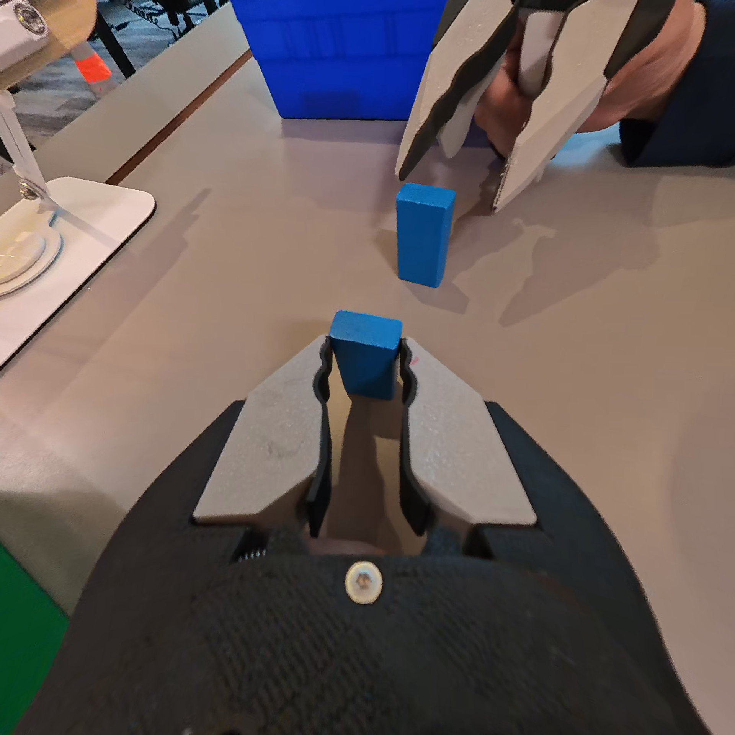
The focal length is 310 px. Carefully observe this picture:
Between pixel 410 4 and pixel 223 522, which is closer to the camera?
pixel 223 522

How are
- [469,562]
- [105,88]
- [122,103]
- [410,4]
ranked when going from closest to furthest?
[469,562], [410,4], [122,103], [105,88]

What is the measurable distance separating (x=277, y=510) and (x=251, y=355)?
0.157 metres

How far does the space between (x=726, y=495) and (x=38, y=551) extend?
34.1 cm

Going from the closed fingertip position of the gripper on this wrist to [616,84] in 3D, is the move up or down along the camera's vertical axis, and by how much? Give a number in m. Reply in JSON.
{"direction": "up", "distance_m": 0.147}

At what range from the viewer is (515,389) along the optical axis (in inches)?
6.81

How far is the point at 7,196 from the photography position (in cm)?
33.8

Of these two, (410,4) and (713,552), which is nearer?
(713,552)

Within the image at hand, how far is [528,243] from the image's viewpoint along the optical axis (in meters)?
0.219

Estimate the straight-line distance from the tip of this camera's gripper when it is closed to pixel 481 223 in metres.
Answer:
0.151

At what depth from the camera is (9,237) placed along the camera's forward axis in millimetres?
280

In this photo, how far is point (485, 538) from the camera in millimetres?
60

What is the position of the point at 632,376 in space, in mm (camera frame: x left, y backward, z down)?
(-145, -168, 5)

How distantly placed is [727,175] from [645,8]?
0.171 m

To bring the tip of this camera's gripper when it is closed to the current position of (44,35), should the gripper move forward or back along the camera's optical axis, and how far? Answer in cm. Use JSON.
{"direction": "forward", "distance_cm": 2.5}

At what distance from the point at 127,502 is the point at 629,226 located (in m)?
0.362

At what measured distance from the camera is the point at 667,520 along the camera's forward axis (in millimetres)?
138

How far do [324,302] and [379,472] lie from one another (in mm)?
121

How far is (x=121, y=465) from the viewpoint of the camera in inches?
7.15

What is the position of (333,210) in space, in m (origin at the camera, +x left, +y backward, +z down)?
(0.029, -0.261, -0.133)

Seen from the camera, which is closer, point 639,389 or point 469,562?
point 469,562

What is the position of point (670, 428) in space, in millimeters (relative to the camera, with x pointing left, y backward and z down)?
(-151, -154, 30)

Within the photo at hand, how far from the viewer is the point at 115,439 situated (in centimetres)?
19.0

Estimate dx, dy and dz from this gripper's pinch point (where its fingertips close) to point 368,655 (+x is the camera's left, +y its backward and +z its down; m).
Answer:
(-0.001, 0.110, 0.054)

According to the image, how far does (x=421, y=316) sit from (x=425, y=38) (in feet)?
0.774

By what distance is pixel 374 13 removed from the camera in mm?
242

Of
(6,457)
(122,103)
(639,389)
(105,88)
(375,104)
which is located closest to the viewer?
(639,389)
